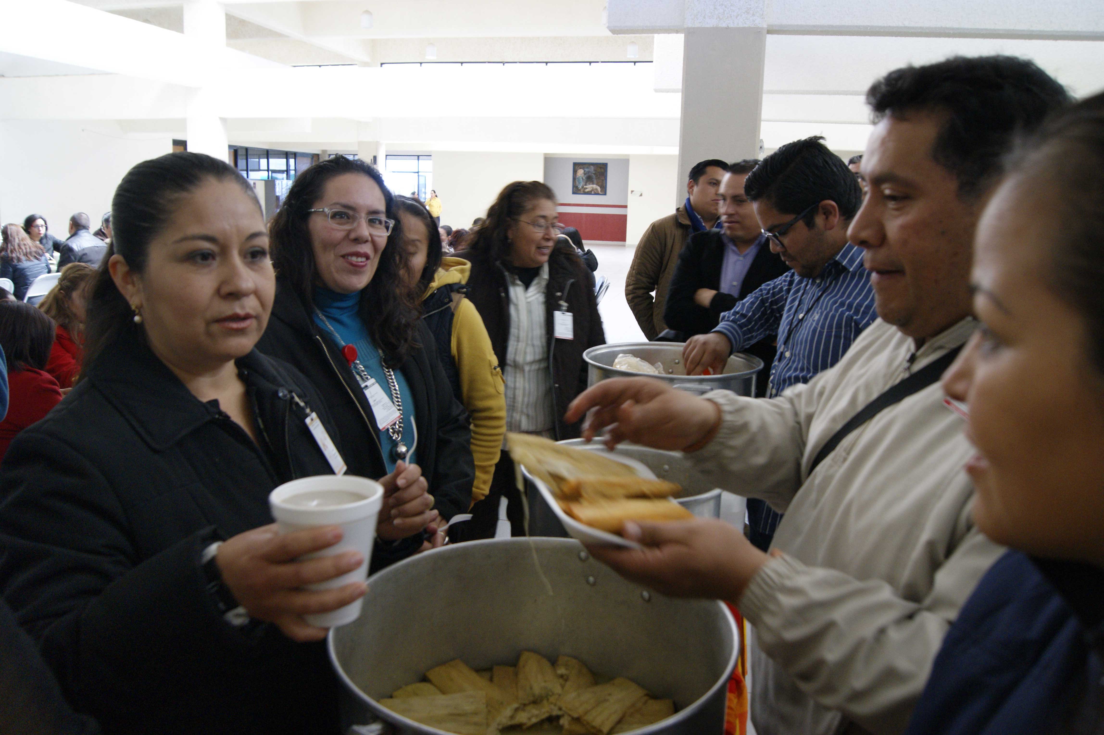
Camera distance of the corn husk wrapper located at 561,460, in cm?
93.3 cm.
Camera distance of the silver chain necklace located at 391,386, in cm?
135.6 cm.
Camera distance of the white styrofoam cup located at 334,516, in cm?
66.6 cm.
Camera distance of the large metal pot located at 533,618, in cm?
97.5 cm.
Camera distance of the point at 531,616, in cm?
97.3 cm.
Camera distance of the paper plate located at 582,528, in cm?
74.5 cm.
